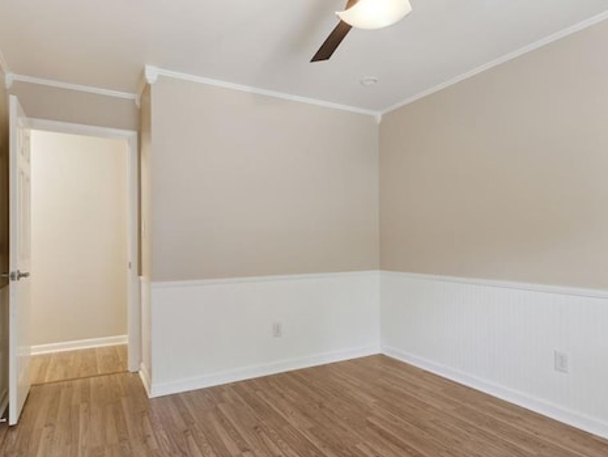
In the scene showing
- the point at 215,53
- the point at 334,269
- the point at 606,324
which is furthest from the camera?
the point at 334,269

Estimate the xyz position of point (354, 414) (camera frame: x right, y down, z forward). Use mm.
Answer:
(349, 1267, 2660)

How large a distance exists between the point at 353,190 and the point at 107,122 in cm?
235

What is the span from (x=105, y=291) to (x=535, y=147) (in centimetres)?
441

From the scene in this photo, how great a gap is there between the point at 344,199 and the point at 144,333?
2.22 m

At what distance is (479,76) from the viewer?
10.2 feet

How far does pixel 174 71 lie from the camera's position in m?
3.11

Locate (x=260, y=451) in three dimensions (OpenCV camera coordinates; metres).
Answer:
(-0.24, 1.26, 2.21)

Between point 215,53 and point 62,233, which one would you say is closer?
point 215,53

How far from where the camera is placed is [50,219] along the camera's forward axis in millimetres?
4259

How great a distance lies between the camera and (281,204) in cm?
365

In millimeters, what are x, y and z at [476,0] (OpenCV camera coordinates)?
(967, -1272, 2226)

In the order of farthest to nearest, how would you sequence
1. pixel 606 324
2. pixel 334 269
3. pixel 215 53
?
pixel 334 269, pixel 215 53, pixel 606 324

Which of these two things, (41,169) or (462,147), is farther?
(41,169)

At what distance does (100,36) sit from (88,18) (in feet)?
0.61

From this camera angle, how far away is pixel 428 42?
269cm

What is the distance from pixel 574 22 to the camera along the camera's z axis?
245 centimetres

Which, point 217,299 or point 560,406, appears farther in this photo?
point 217,299

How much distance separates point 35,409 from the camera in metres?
2.78

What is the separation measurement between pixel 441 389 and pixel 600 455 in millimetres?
1091

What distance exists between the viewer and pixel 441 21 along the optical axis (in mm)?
2440

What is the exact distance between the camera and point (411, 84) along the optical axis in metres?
3.43

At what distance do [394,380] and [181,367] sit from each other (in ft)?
5.73
